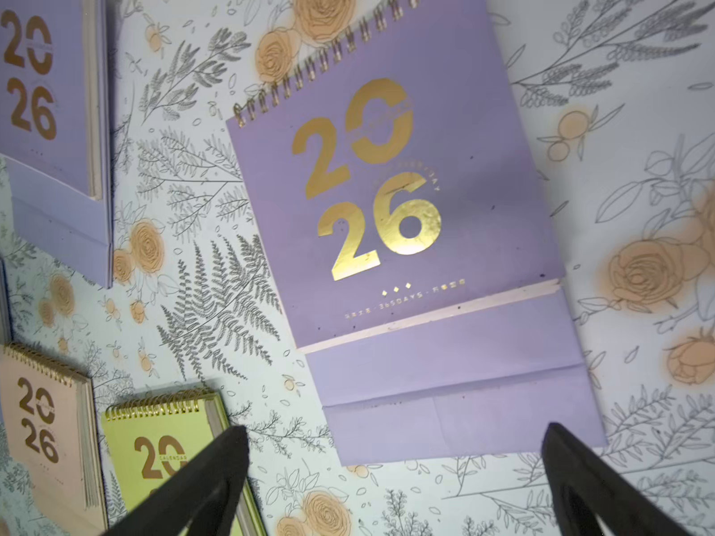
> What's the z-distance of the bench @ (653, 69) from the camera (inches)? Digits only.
4.2
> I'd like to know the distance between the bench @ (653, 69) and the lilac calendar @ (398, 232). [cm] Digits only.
12.2
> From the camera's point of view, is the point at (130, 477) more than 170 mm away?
yes
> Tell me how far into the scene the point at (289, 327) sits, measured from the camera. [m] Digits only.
0.207
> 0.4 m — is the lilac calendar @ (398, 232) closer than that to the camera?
yes
